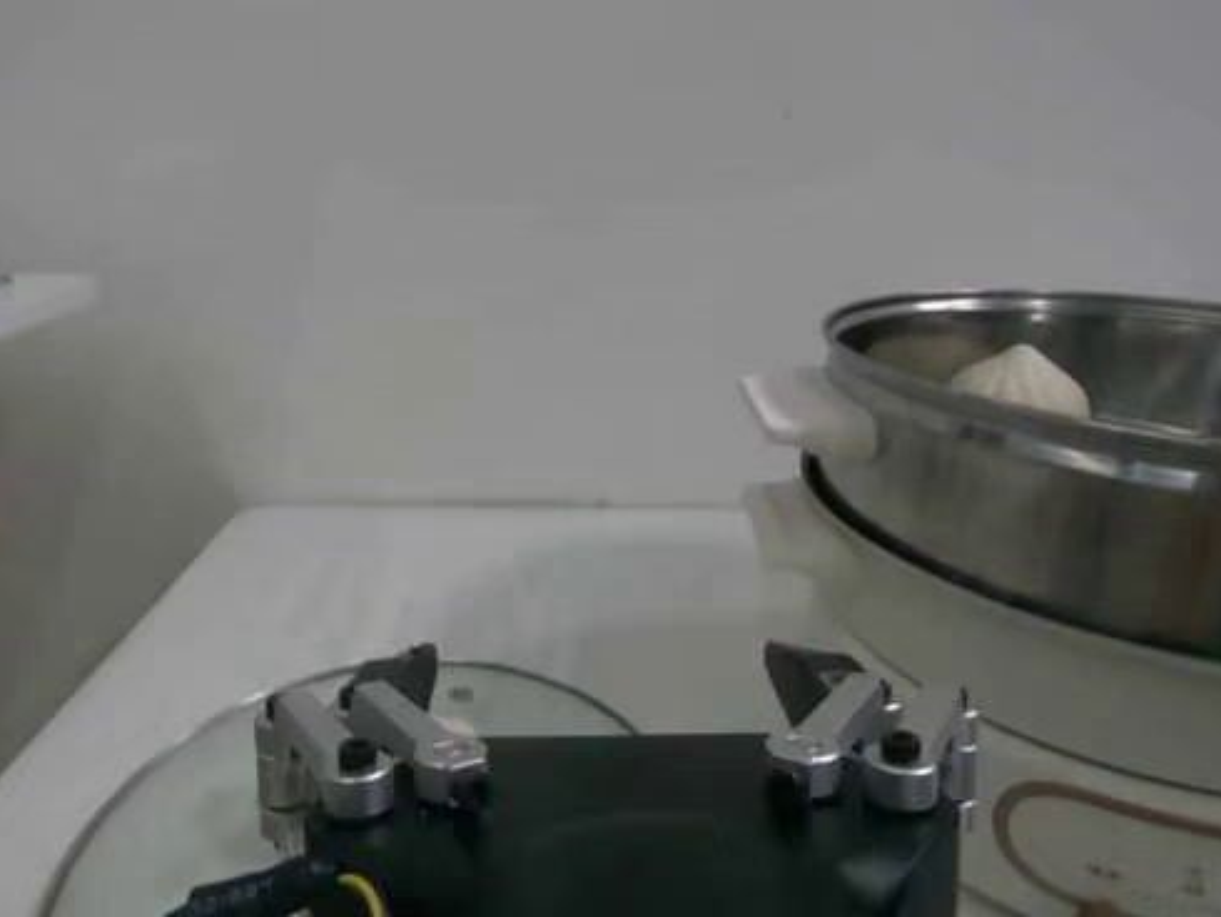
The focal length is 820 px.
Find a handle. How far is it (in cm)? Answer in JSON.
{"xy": [811, 419], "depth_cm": 35.2}
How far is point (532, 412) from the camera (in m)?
0.696
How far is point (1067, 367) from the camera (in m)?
0.476
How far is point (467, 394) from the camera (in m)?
0.691
